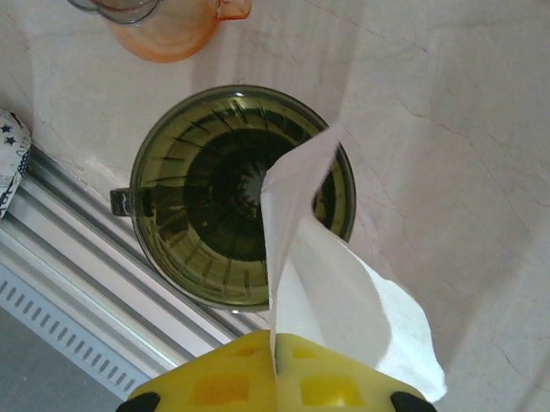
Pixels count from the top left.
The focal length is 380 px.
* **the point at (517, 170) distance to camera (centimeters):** 32.7
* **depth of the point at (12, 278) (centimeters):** 37.4
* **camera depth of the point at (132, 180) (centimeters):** 17.4
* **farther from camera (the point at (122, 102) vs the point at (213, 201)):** point at (122, 102)
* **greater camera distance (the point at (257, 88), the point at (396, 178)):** point at (396, 178)
